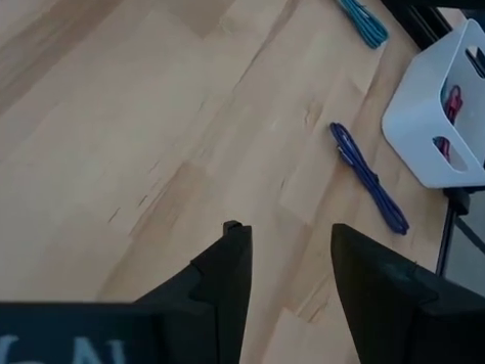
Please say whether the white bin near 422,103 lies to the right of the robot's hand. yep
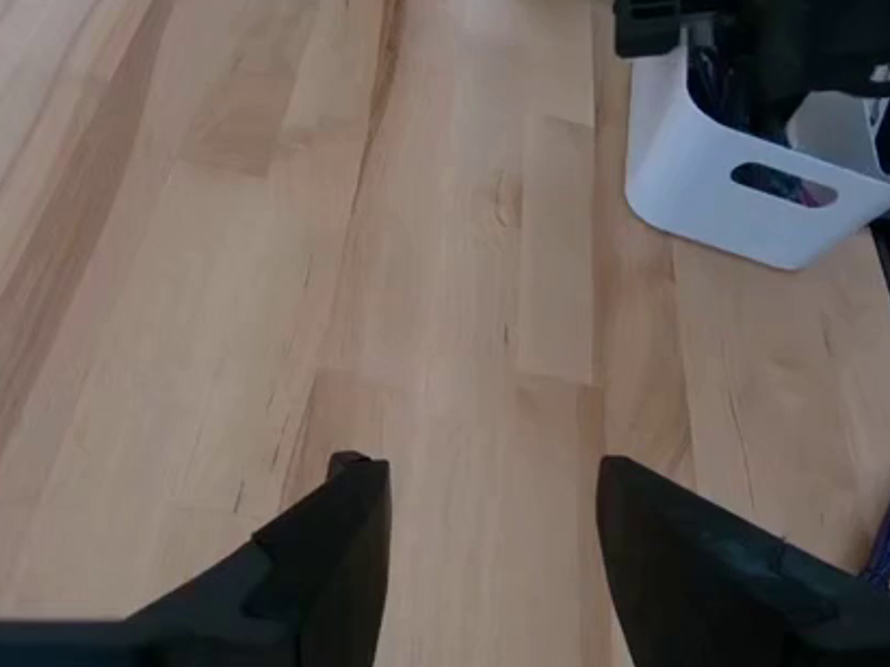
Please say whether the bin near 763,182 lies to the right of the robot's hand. yep
